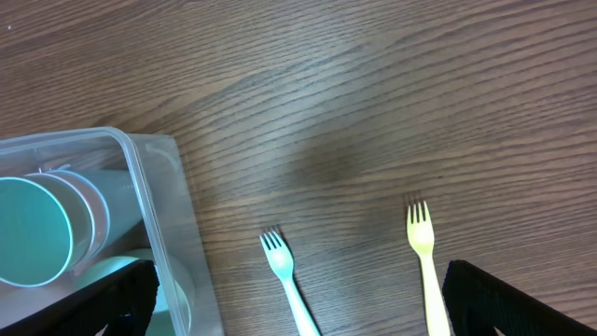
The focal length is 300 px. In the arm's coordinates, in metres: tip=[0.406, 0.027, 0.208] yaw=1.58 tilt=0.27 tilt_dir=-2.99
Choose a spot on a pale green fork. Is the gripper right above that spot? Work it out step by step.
Pale green fork: at (420, 228)
Spot straight below the gripper: (305, 168)
Gap right in the picture: about 0.115 m
Gap up in the picture: about -0.058 m
Picture right, in the arm's axes = (cos(yaw), sin(yaw)) = (cos(1.58), sin(1.58)) = (-0.009, 1.000)
Picture up, in the arm's axes = (-sin(yaw), cos(yaw)) = (-1.000, -0.009)
Move = gap right * picture right + gap up * picture up = 0.115 * (-0.009, 1.000) + (-0.058) * (-1.000, -0.009) = (0.057, 0.116) m
Target = tip + move = (0.406, 0.027) + (0.057, 0.116) = (0.463, 0.143) m
Distance to move = sqrt(0.057^2 + 0.116^2) = 0.129 m
Lined up (within 0.02 m)? 0.129 >= 0.02, so no
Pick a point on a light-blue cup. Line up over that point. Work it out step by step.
Light-blue cup: at (44, 215)
Spot straight below the gripper: (305, 168)
Gap right in the picture: about -0.180 m
Gap up in the picture: about -0.016 m
Picture right, in the arm's axes = (cos(yaw), sin(yaw)) = (cos(1.58), sin(1.58)) = (-0.009, 1.000)
Picture up, in the arm's axes = (-sin(yaw), cos(yaw)) = (-1.000, -0.009)
Move = gap right * picture right + gap up * picture up = -0.180 * (-0.009, 1.000) + (-0.016) * (-1.000, -0.009) = (0.018, -0.180) m
Target = tip + move = (0.406, 0.027) + (0.018, -0.180) = (0.424, -0.153) m
Distance to move = sqrt(0.018^2 + (-0.180)^2) = 0.181 m
Lined up already (within 0.02 m)? 0.181 >= 0.02, so no
